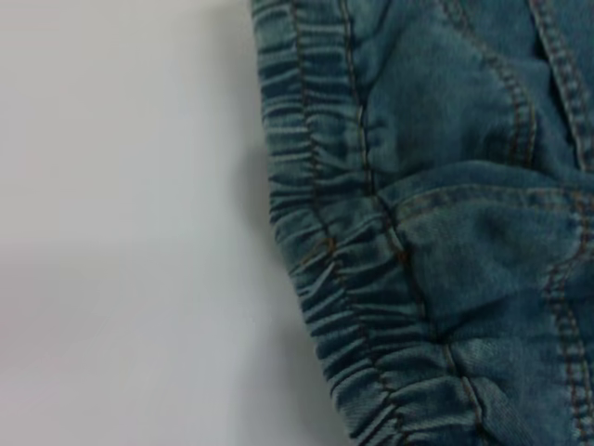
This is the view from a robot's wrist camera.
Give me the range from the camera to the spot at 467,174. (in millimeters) around 229 mm
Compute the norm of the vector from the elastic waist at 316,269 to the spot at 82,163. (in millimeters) around 115 mm
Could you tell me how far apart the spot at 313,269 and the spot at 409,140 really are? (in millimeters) around 69 mm
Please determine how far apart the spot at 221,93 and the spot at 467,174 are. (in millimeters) around 115 mm
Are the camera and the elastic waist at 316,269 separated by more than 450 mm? no
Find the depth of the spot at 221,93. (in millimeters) around 261 mm
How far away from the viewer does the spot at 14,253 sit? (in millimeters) around 241 mm
